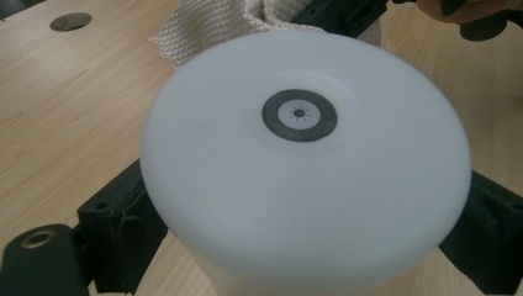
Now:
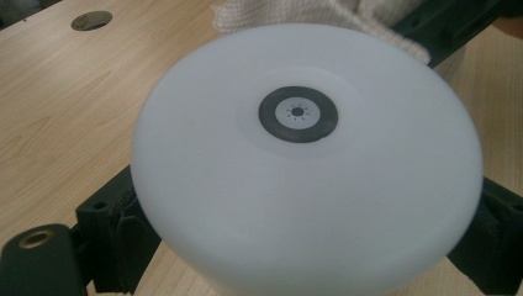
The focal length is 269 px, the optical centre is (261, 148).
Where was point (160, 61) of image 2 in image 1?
[137, 60]
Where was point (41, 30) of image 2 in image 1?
[19, 30]
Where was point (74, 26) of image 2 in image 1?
[53, 27]
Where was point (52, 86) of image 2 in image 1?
[27, 84]
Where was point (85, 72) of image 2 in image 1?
[62, 70]
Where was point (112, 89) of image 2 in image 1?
[88, 86]
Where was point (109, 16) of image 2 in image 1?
[88, 18]
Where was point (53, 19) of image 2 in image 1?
[32, 19]
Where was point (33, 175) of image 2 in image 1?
[3, 168]
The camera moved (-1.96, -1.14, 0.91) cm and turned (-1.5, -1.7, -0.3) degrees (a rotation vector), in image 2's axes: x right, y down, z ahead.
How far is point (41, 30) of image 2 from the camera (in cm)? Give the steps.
In image 1: (19, 30)
Lens distortion: small
Corrected for the turn = (19, 30) rotated by (1.5, 1.7, 0.3) degrees = (31, 23)
Parallax in x = 31 - 41 = -10 px
Pixels from centre = 31 - 261 = -230 px
Depth = (focal length * move right - pixels from centre * move ahead) / parallax = (269 * (-1.96) - (-230) * 0.91) / (-10) = (-527.24 - (-209.3)) / (-10) = -317.94 / (-10) = 31.8 cm
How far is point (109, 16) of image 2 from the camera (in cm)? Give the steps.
In image 1: (88, 18)
Lens distortion: small
Corrected for the turn = (88, 18) rotated by (1.5, 1.7, 0.3) degrees = (98, 11)
Parallax in x = 98 - 109 = -11 px
Pixels from centre = 98 - 261 = -163 px
Depth = (focal length * move right - pixels from centre * move ahead) / parallax = (269 * (-1.96) - (-163) * 0.91) / (-11) = (-527.24 - (-148.33)) / (-11) = -378.91 / (-11) = 34.4 cm
